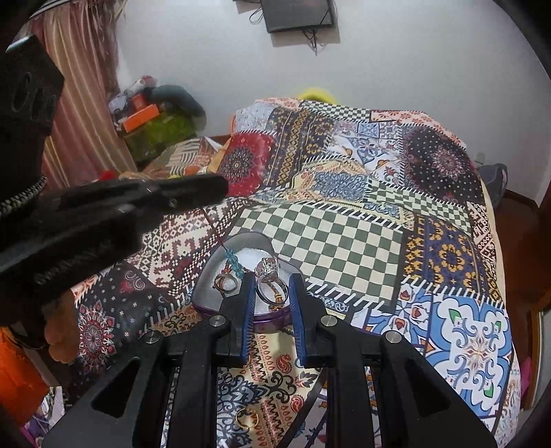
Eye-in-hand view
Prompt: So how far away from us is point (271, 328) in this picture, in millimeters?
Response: I'd say 171 mm.

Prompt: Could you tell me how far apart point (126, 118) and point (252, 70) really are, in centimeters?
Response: Just about 94.8 cm.

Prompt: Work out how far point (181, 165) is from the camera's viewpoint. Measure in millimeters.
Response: Depth: 935 mm.

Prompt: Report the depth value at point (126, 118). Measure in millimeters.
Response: Looks like 1128 mm.

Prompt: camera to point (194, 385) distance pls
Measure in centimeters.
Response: It's about 4.7 cm away.

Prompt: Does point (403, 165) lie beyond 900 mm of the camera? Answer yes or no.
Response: no

